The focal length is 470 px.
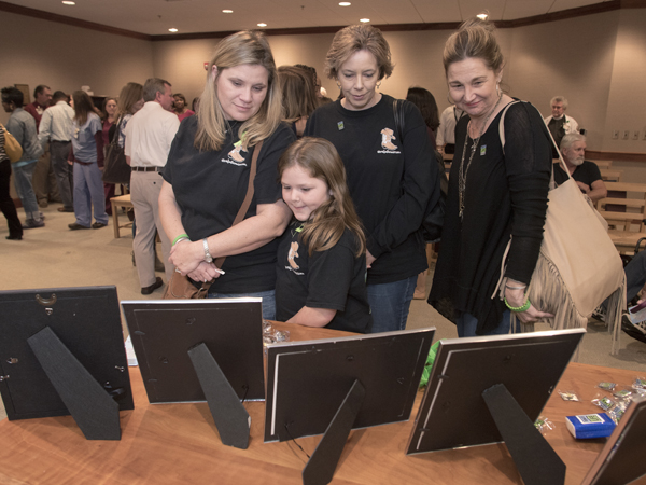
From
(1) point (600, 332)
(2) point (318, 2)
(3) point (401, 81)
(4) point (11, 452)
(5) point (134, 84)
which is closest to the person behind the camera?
(4) point (11, 452)

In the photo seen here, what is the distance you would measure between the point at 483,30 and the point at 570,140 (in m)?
3.25

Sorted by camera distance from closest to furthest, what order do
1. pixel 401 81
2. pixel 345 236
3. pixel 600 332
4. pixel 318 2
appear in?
pixel 345 236 < pixel 600 332 < pixel 318 2 < pixel 401 81

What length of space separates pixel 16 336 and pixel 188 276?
0.64 meters

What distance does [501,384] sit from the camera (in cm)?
98

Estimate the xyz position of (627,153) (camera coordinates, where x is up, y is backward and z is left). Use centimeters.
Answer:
(135, -712, -463)

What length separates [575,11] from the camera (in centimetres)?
724

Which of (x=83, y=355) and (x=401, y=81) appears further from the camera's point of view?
(x=401, y=81)

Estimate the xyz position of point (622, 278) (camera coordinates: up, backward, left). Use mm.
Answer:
(-118, -1523, -977)

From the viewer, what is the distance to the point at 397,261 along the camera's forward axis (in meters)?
1.75

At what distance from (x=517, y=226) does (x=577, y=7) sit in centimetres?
752

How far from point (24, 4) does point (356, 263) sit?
866 cm

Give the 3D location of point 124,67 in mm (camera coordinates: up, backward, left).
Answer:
(3750, -10016, 4257)

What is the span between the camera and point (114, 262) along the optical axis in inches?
188

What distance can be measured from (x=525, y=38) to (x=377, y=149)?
788 cm

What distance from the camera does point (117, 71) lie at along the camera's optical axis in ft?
32.3

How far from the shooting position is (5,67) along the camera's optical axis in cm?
744

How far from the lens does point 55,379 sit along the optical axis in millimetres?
1049

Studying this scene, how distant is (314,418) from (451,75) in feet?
3.54

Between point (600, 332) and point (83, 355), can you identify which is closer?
point (83, 355)

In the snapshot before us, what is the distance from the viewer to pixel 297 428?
3.37ft

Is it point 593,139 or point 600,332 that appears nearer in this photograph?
point 600,332

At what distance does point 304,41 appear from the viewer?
30.8 ft
